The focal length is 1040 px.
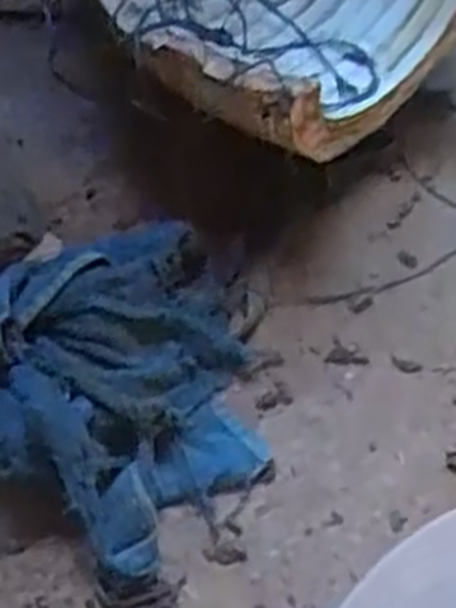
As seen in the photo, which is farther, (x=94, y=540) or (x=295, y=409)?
(x=295, y=409)

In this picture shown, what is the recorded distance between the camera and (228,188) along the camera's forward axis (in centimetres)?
90.7

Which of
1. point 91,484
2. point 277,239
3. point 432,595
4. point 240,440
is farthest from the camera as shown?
point 277,239

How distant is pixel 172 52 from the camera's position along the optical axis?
0.809 m

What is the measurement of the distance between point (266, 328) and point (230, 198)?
122 millimetres

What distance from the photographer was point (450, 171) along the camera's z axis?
38.28 inches

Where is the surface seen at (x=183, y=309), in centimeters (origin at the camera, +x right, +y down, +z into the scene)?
(-3.6, 0.4, 83.9)

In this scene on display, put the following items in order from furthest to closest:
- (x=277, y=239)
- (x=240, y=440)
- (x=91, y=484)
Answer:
(x=277, y=239), (x=240, y=440), (x=91, y=484)

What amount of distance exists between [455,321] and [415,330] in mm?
37

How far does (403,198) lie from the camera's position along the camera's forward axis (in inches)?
37.52

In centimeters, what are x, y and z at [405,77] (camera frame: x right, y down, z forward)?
(15.5, -19.8, 92.3)

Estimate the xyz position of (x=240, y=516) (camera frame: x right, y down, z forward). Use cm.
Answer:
(0.9, 16.1, 79.4)

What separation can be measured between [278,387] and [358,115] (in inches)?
10.08

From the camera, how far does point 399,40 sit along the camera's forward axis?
0.945m

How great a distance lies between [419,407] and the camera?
85.2cm

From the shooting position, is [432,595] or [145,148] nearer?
[432,595]

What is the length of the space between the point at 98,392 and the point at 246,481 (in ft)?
0.434

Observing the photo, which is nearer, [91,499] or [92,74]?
[91,499]

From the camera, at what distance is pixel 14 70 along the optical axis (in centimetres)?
94.3

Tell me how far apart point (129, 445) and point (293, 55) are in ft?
1.384

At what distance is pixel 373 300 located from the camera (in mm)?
903

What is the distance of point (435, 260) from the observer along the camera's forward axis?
931mm

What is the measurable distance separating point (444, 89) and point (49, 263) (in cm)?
42.5
